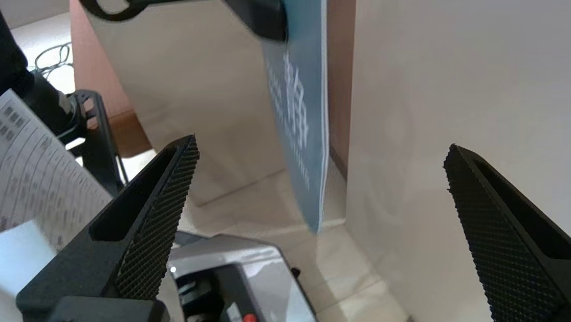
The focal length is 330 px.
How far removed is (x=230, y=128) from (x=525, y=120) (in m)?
0.739

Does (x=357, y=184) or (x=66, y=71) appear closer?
(x=357, y=184)

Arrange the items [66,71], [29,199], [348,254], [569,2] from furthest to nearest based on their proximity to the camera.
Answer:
[66,71], [348,254], [29,199], [569,2]

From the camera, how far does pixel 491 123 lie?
12.12 inches

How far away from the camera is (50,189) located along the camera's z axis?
0.292m

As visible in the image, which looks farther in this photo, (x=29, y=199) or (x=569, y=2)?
(x=29, y=199)

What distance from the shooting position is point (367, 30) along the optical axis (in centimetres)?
43.6

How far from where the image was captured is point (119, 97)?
2.616ft

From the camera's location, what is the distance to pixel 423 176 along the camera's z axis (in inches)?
18.39

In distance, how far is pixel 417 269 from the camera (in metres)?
0.636

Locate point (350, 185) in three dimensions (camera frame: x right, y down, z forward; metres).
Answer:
(0.157, 0.060, 0.793)

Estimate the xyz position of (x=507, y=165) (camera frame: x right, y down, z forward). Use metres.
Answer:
(0.213, 0.004, 0.313)

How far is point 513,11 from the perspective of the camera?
243 mm

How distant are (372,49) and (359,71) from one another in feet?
0.201

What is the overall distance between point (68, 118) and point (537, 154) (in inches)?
23.88

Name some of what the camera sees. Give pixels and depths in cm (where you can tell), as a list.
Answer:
- sign (300, 110)
- printed sheet (19, 176): 26.4 cm

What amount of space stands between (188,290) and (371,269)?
0.474 metres

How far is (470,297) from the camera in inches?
19.45
